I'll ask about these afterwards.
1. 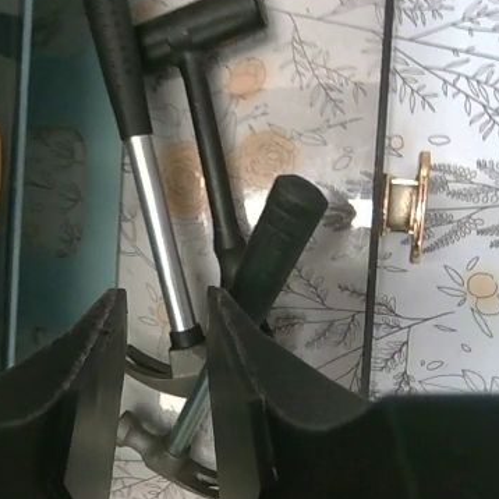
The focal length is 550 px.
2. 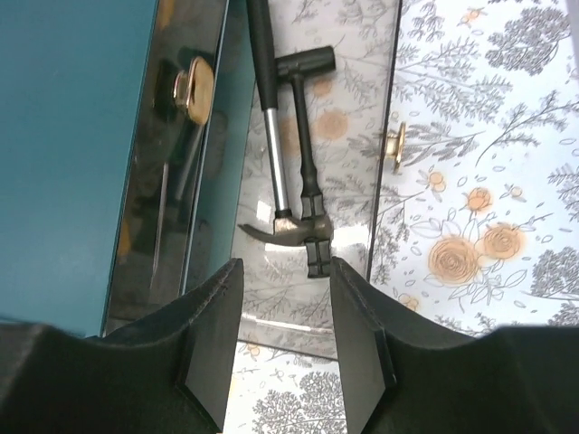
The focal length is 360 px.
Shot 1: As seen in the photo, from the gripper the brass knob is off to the right.
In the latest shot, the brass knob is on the left.
